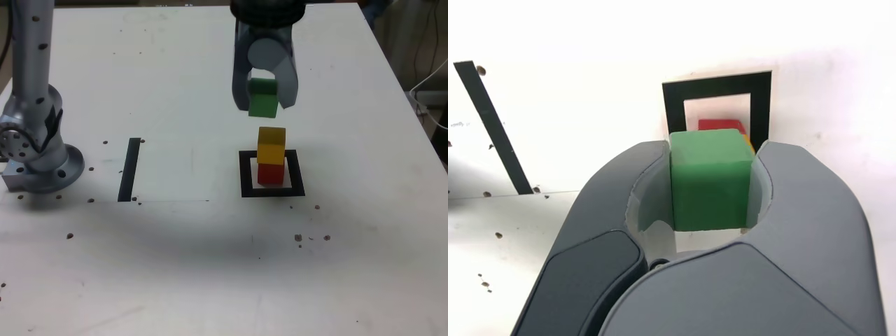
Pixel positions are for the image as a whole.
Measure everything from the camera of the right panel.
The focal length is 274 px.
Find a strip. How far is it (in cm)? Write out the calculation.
Position in the image: (494, 127)
Endpoints: (462, 62), (527, 193)
Apparent size = √((527 - 462)² + (193 - 62)²) = 146 px
Physical size ≈ 14.8 cm
Depth = focal length × physical size / apparent size = 274 × 14.8 / 146 = 27.8 cm
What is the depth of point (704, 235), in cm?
33.5
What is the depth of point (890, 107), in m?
0.248
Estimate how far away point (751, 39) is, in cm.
22.7
